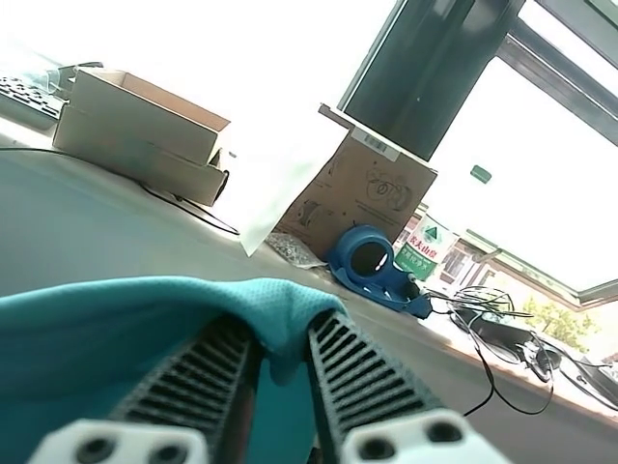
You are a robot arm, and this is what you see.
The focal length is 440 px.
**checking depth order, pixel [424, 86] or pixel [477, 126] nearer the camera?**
Pixel [424, 86]

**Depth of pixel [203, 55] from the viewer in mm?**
About 842 mm

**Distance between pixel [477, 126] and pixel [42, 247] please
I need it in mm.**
About 848 mm

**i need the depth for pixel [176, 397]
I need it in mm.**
About 89 mm

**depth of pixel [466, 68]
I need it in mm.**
About 800 mm

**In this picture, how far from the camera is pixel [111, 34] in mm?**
About 810 mm

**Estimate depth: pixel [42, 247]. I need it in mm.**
About 537 mm

